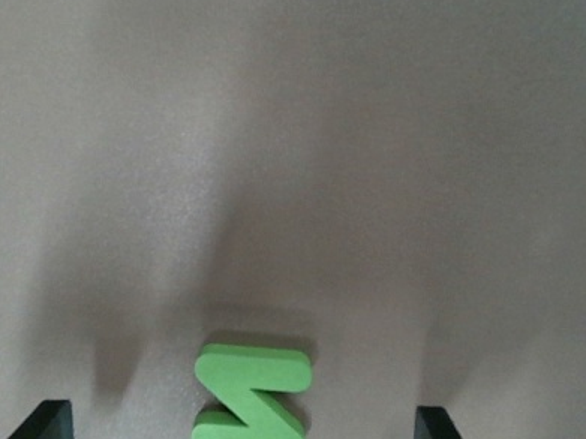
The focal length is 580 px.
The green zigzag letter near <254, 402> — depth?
The green zigzag letter near <254, 402> lies at roughly 16.0 centimetres from the camera.
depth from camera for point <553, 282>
The camera sees point <553, 282> at a depth of 15.8 centimetres.
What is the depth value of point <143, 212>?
Measured from the camera, point <143, 212> is 15.7 centimetres away.
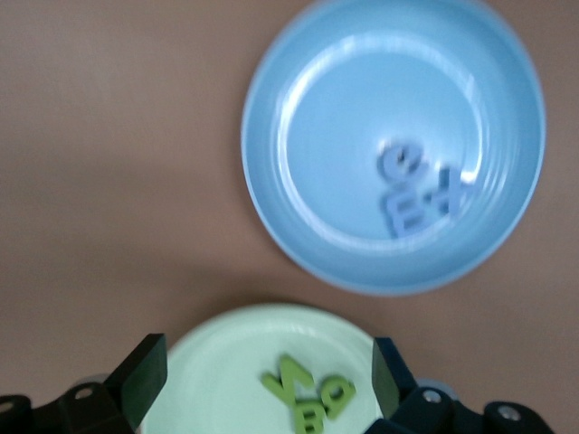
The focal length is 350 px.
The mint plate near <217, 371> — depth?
The mint plate near <217, 371> lies at roughly 26.5 centimetres from the camera.
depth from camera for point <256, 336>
The camera sees point <256, 336> at a depth of 26.1 centimetres.
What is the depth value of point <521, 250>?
Measured from the camera, point <521, 250> is 26.0 centimetres away.
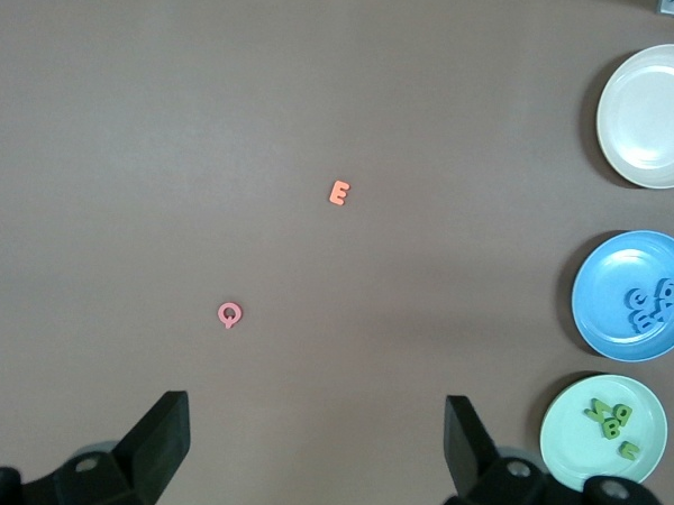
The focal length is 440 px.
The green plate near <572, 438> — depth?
The green plate near <572, 438> lies at roughly 67.0 centimetres from the camera.
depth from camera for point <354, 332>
The camera sees point <354, 332> at a depth of 65.0 centimetres.
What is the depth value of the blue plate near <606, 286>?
Measured from the camera, the blue plate near <606, 286> is 64.3 centimetres away.
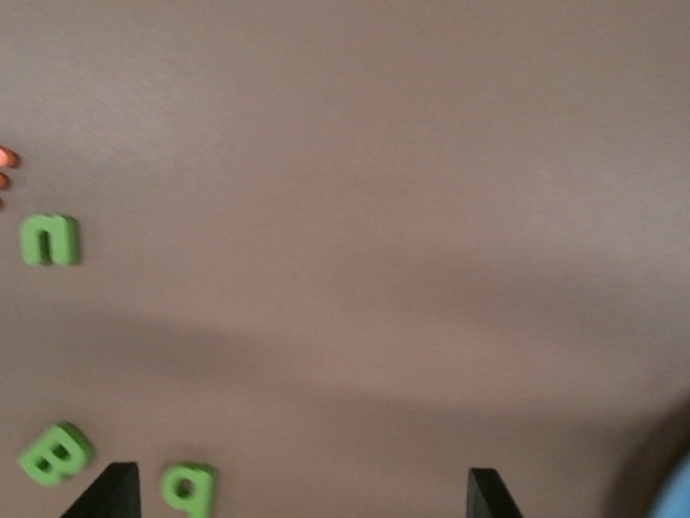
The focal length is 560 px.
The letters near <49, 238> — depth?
The letters near <49, 238> lies at roughly 27.3 centimetres from the camera.
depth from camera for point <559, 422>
The camera sees point <559, 422> at a depth of 28.4 centimetres.
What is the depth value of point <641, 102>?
Measured from the camera, point <641, 102> is 26.9 centimetres away.
